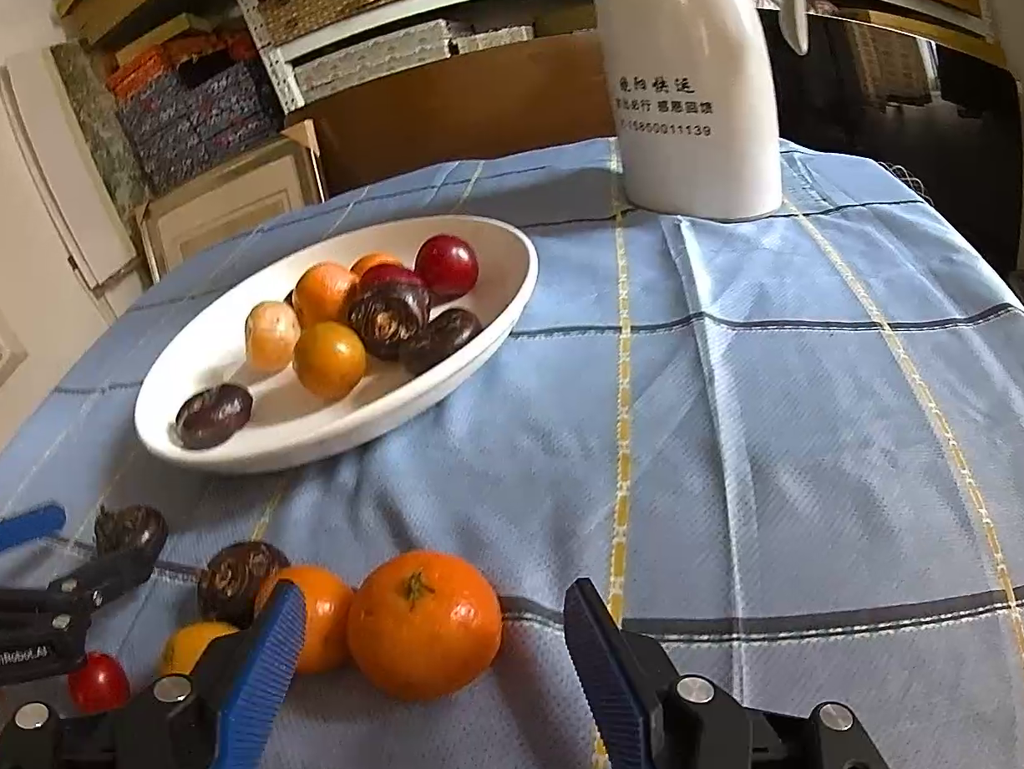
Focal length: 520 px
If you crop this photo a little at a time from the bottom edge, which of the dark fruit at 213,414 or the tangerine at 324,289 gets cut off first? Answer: The dark fruit.
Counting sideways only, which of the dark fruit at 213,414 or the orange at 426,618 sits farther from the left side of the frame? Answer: The orange.
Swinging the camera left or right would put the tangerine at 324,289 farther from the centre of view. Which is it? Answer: Right.
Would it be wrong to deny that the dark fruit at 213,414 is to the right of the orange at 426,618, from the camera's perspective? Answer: No.
